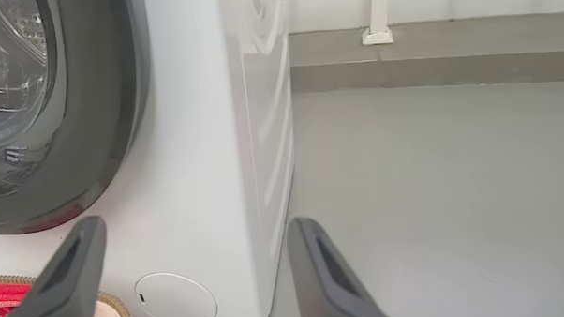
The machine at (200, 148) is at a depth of 451 mm.
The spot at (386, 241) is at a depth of 802 mm.
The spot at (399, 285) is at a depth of 717 mm.
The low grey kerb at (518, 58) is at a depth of 1230 mm.
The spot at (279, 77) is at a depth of 731 mm.
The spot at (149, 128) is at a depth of 442 mm.
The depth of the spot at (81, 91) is 398 mm.
